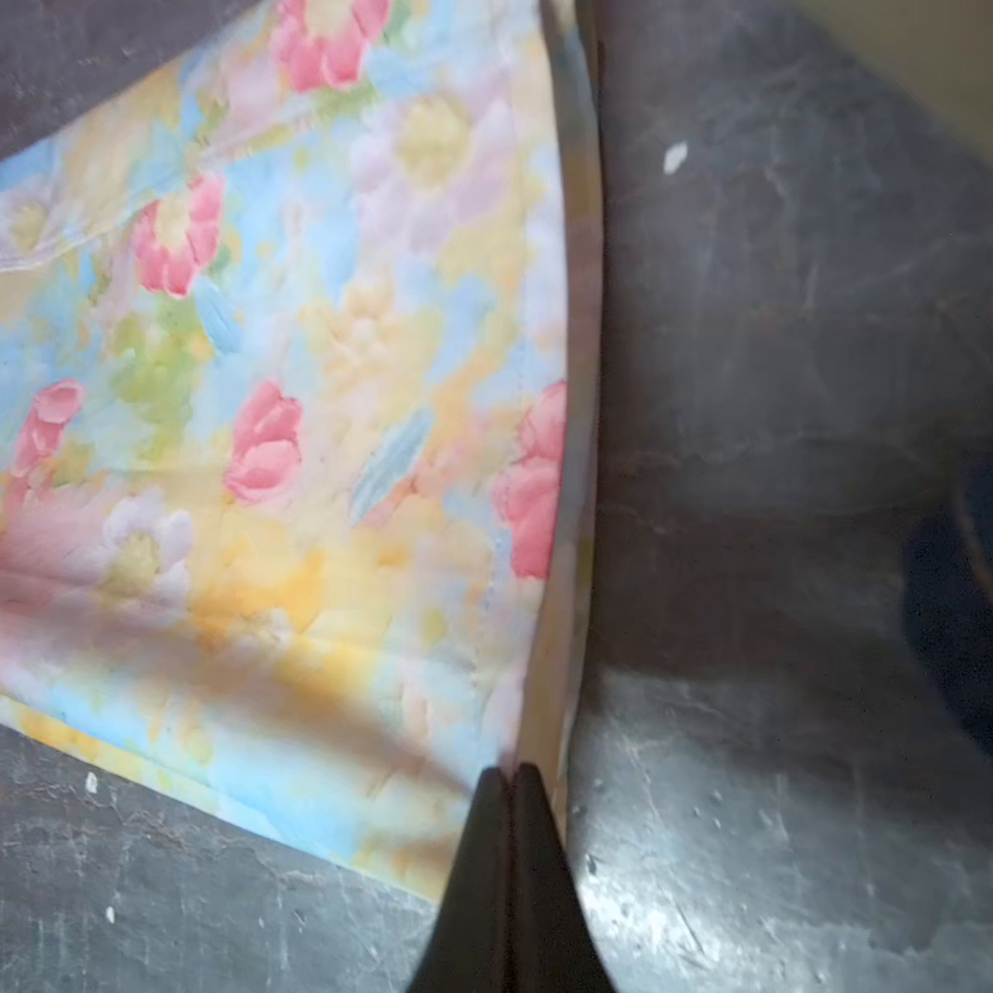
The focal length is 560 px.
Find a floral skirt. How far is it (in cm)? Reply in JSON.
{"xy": [176, 481], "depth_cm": 16.9}
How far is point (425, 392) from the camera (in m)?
0.138
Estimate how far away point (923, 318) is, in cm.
12.2
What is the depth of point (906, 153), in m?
0.126
